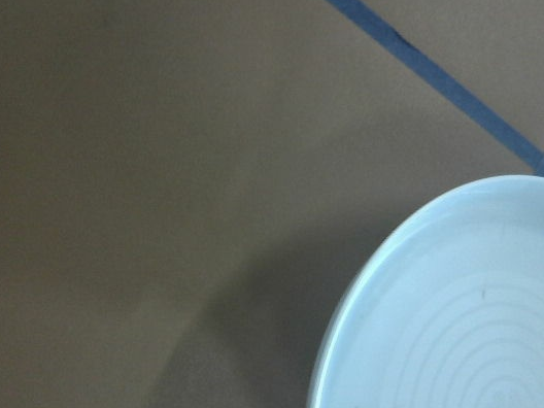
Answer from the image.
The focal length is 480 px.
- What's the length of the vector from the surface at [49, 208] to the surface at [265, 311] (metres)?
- around 0.090m
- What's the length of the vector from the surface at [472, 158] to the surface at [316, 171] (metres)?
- around 0.076m
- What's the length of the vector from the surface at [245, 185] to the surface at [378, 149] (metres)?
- around 0.060m
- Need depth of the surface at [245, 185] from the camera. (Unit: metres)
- around 0.191m
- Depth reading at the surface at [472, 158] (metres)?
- around 0.219m
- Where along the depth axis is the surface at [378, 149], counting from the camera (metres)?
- around 0.206m
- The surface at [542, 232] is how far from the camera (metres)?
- around 0.194m
